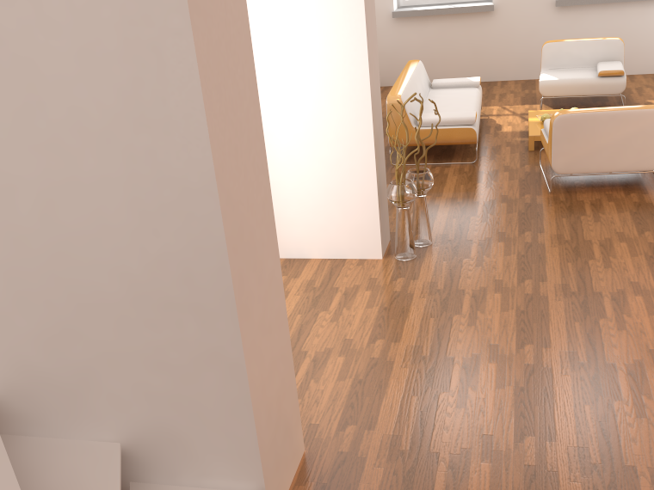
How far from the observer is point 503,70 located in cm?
1035

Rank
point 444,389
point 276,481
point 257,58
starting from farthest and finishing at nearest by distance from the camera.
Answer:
point 257,58
point 444,389
point 276,481

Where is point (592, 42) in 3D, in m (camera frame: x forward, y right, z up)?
(8.83, 3.05, 2.33)

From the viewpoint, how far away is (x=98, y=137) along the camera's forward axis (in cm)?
244

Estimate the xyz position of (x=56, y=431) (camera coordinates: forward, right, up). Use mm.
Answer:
(2997, -1068, -739)

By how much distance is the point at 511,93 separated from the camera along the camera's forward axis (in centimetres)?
965

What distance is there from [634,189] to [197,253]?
180 inches

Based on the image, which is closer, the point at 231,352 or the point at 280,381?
the point at 231,352

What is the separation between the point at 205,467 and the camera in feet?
9.48

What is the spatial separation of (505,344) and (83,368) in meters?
2.24

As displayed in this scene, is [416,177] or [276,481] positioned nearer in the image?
[276,481]

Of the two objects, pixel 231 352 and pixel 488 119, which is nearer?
pixel 231 352

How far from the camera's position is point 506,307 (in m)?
4.45

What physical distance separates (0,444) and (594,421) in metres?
2.45

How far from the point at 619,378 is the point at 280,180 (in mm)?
2550

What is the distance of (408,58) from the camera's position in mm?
10572

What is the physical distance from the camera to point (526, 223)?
562cm

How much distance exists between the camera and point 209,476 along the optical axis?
290cm

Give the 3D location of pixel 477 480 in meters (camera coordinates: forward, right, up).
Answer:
(3.10, 0.62, -0.97)

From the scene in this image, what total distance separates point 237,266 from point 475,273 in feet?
8.67

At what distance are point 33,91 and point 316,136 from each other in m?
2.74

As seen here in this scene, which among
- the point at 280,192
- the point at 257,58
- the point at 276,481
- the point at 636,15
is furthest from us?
the point at 636,15

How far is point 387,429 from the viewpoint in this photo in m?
3.47
